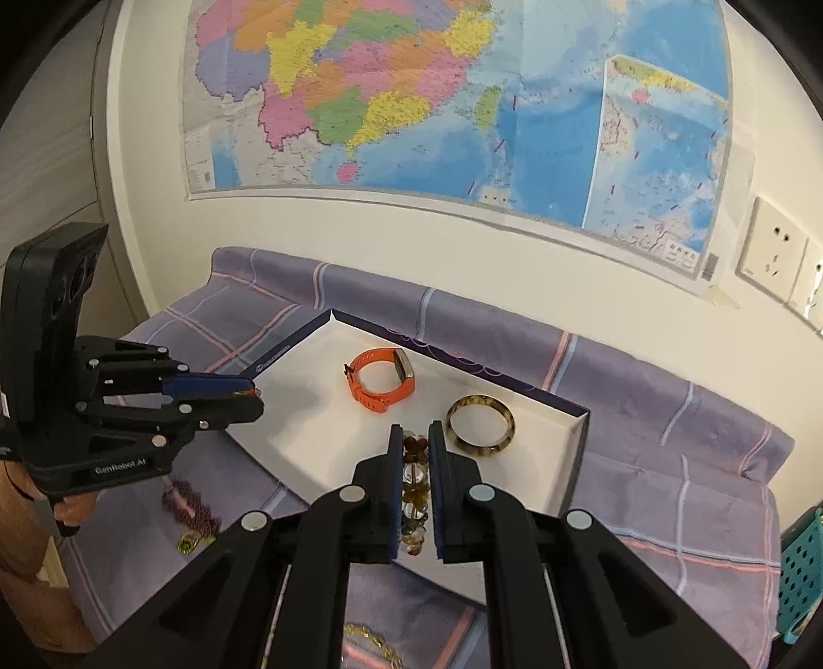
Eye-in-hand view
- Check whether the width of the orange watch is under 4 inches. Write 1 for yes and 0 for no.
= 1
